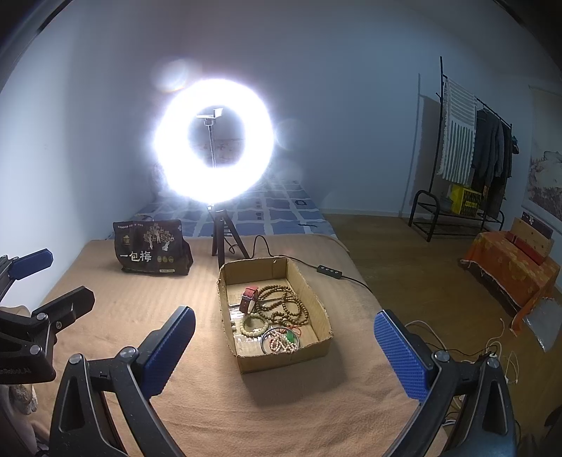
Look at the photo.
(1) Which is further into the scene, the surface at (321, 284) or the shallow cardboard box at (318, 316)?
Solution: My answer is the surface at (321, 284).
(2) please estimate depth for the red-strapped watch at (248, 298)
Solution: The depth is 40.5 cm.
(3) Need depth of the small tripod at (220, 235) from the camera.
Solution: Around 53.1 cm.
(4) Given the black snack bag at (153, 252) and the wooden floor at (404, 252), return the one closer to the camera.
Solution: the black snack bag
